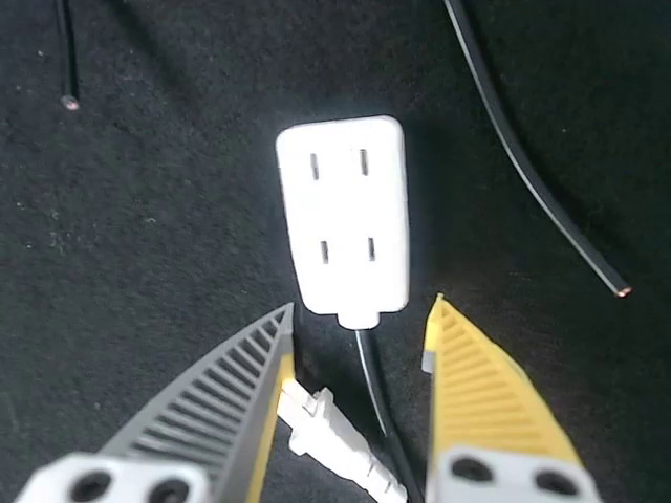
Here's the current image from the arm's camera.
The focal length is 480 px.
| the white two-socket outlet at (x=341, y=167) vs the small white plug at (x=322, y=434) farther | small white plug |
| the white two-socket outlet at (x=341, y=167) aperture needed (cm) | 3.0 |
